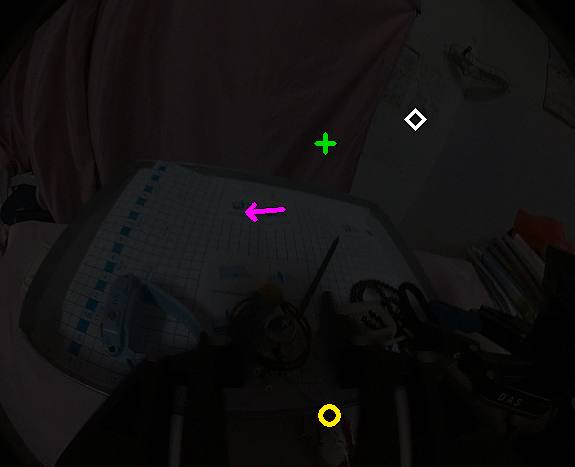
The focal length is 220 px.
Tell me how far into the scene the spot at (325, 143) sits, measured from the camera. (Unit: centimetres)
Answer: ~66.9 centimeters
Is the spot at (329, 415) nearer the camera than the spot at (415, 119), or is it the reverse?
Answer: the spot at (329, 415)
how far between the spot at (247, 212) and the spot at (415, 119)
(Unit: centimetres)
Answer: ~88.2 centimeters
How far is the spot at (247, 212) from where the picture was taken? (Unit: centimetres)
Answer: ~24.9 centimeters
